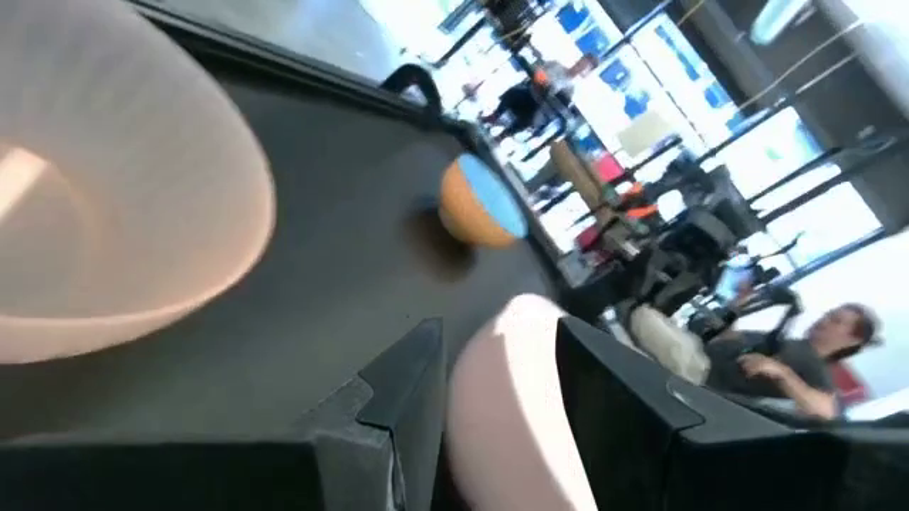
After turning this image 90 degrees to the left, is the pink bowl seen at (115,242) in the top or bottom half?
bottom
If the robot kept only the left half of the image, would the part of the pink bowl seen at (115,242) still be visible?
yes
